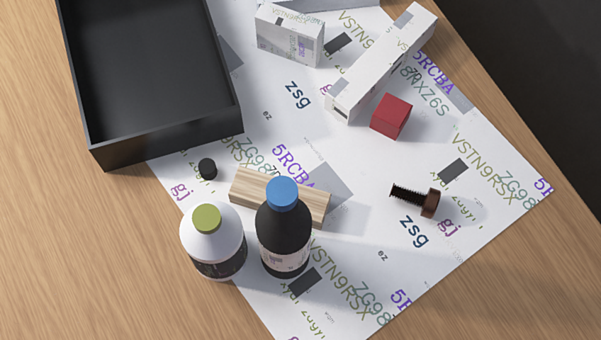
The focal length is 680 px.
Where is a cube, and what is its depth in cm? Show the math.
Location: (390, 116)
Endpoints: (381, 133), (399, 98)
Size in pixels = √((399 - 381)² + (133 - 98)²) = 39 px
True size ≈ 5.0 cm
Depth = focal length × true size / size in pixels = 680 × 5.0 / 39 = 87.2 cm
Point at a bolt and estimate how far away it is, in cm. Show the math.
Location: (419, 199)
Endpoints: (391, 190), (437, 205)
Size in pixels = √((437 - 391)² + (205 - 190)²) = 48 px
True size ≈ 5.9 cm
Depth = focal length × true size / size in pixels = 680 × 5.9 / 48 = 83.6 cm
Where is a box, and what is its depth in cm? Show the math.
Location: (289, 34)
Endpoints: (255, 22), (322, 46)
Size in pixels = √((322 - 255)² + (46 - 22)²) = 71 px
True size ≈ 9.2 cm
Depth = focal length × true size / size in pixels = 680 × 9.2 / 71 = 88.1 cm
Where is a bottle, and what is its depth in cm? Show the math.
Location: (283, 229)
Endpoints: (255, 227), (311, 227)
Size in pixels = 311 - 255 = 56 px
True size ≈ 5.7 cm
Depth = focal length × true size / size in pixels = 680 × 5.7 / 56 = 69.2 cm
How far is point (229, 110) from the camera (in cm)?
83.1
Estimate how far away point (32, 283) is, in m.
0.825
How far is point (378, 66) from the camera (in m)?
0.887
